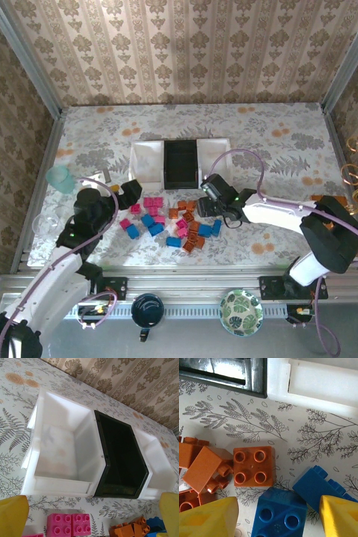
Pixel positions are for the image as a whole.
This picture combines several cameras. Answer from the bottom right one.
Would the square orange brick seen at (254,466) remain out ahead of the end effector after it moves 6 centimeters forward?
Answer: nope
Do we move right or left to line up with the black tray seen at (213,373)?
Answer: left
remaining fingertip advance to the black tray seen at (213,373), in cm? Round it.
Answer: 5 centimeters
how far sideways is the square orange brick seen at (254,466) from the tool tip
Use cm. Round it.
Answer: left 2 centimeters
